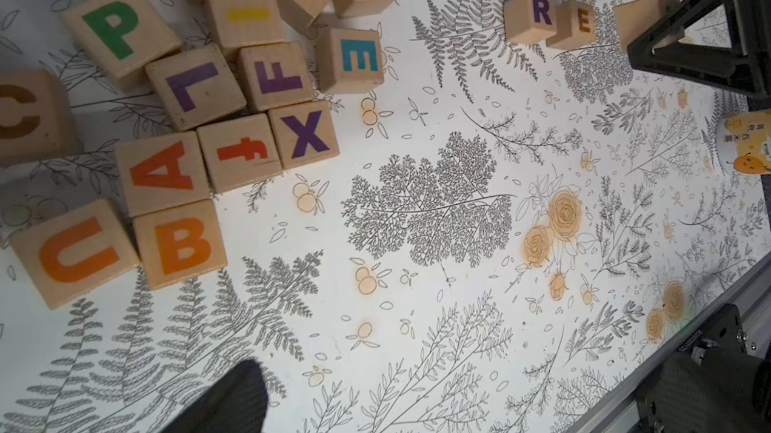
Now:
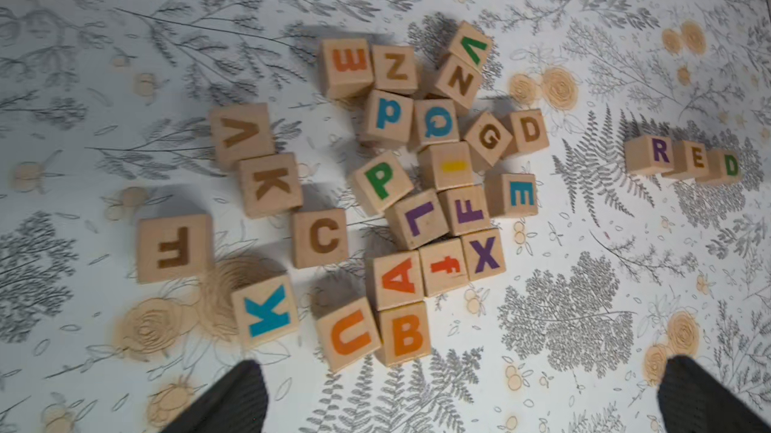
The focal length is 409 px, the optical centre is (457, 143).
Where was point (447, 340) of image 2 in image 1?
[270, 247]
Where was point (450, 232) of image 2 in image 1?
[248, 105]
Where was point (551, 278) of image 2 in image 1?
[413, 164]
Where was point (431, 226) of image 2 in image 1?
[215, 98]
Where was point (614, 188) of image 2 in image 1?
[491, 58]
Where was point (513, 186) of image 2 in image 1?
[347, 46]
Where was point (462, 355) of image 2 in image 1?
[293, 263]
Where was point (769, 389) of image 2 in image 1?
[646, 257]
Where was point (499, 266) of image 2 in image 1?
[328, 149]
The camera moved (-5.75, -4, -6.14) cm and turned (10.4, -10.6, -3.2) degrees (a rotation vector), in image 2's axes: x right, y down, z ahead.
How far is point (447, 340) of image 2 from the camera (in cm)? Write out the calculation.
In image 1: (270, 247)
Lens distortion: small, but non-square pixels can throw off triangulation
Estimated depth ≈ 28.5 cm
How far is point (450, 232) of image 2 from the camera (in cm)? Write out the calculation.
In image 1: (248, 105)
Lens distortion: small
Without the rotation = (248, 105) rotated by (-10.4, 10.6, 3.2) degrees = (337, 171)
Parallax in x = 337 - 450 = -113 px
Pixels from centre = 337 - 457 = -120 px
Depth = (focal length * move right - pixels from centre * move ahead) / parallax = (409 * (-5.75) - (-120) * (-6.14)) / (-113) = (-2351.75 - 736.8) / (-113) = -3088.55 / (-113) = 27.3 cm
